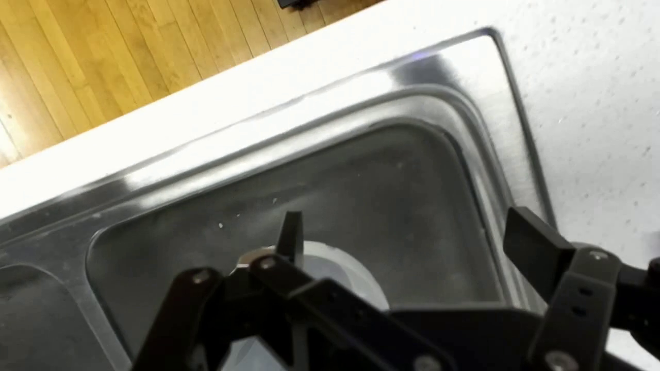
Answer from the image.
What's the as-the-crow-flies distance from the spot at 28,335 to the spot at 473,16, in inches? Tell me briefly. The spot at 28,335 and the spot at 473,16 sit about 17.1 in from each other.
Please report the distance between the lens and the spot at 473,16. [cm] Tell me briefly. The range from the camera to the spot at 473,16 is 26.2 cm.
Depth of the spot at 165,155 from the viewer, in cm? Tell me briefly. The distance between the lens and the spot at 165,155 is 27.2 cm.
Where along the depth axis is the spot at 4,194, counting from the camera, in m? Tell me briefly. The spot at 4,194 lies at roughly 0.282 m from the camera.
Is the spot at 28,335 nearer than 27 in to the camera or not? Yes
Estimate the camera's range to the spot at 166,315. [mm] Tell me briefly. From where the picture was taken, the spot at 166,315 is about 93 mm away.
